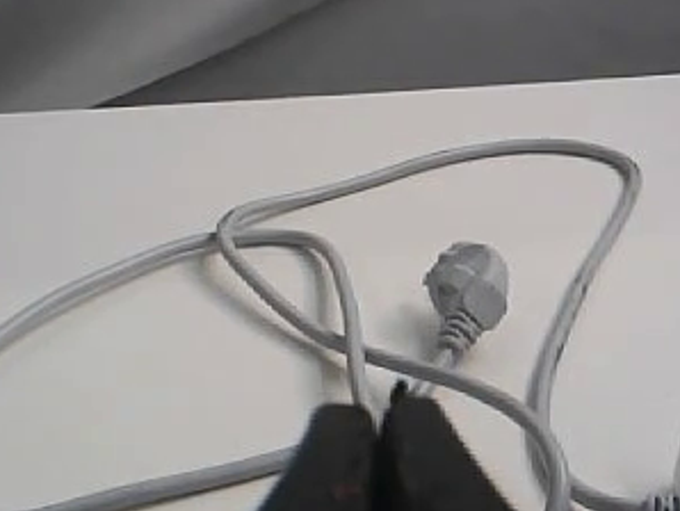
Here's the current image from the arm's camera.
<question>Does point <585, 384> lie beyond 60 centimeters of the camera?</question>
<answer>no</answer>
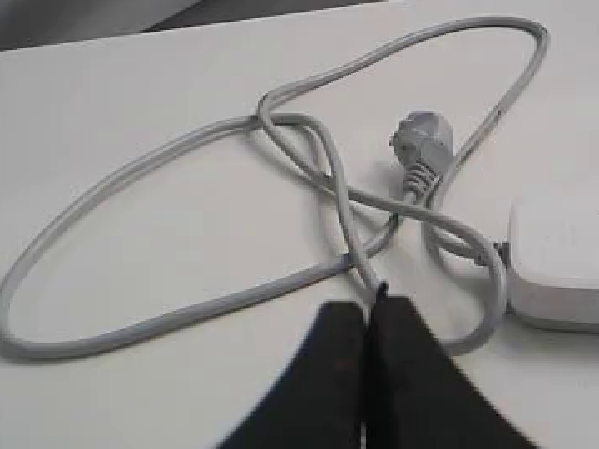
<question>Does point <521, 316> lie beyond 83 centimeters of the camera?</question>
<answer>no</answer>
